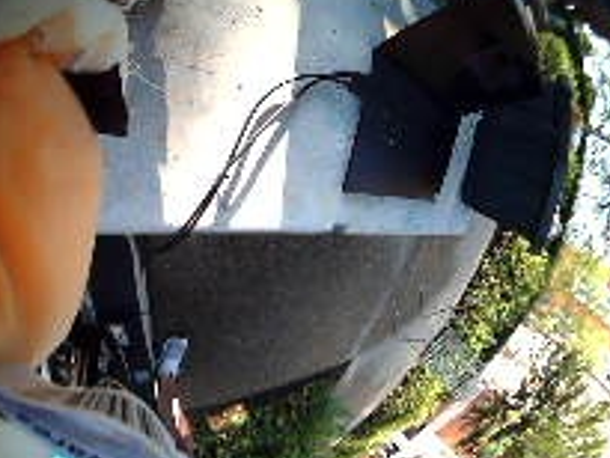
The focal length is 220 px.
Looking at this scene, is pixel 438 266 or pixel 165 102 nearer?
pixel 165 102

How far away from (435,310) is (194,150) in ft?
11.17

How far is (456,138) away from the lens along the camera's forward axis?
52.9cm

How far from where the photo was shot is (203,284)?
86.0 cm

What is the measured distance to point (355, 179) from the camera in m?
0.38

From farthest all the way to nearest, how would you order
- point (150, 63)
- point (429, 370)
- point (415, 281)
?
point (429, 370)
point (415, 281)
point (150, 63)

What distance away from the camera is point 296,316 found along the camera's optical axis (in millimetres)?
1238

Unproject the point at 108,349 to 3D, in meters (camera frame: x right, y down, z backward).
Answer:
(-0.522, 0.321, -0.410)

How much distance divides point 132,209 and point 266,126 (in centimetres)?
19.5

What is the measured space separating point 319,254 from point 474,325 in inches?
154.38

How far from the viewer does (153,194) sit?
23.4 centimetres

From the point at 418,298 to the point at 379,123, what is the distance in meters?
2.27

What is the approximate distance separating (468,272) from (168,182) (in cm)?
387.7

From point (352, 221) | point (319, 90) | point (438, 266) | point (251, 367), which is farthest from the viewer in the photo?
point (438, 266)

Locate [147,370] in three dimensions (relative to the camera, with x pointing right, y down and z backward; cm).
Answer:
(-47.9, 43.4, -50.7)

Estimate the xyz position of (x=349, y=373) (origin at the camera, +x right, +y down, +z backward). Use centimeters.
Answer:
(49.9, 151.9, -209.8)

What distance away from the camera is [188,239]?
2.503ft

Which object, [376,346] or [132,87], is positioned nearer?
[132,87]

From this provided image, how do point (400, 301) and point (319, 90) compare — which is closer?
point (319, 90)

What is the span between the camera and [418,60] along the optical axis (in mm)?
297

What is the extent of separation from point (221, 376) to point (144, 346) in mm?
878

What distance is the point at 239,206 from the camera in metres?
0.30

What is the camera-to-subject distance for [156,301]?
0.77 meters
